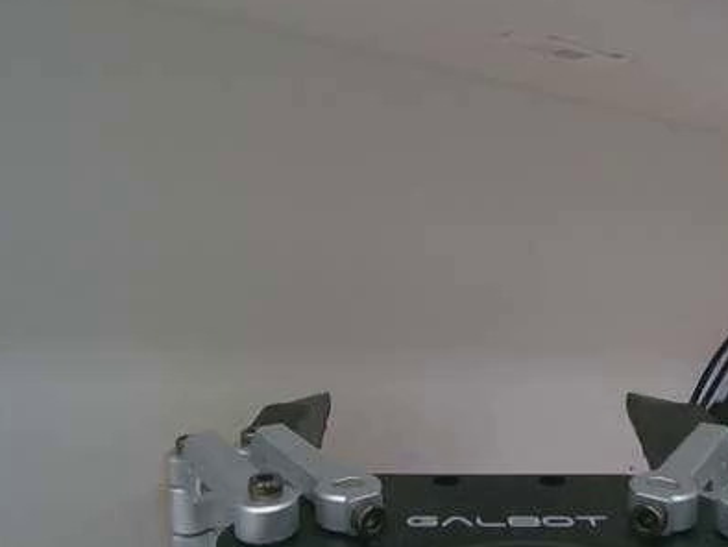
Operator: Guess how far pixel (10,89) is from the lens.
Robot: 37.7 cm
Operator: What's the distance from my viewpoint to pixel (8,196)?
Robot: 38.4 cm
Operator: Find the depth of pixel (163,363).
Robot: 42.0 cm
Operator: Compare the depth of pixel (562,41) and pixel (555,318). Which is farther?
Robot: pixel (555,318)
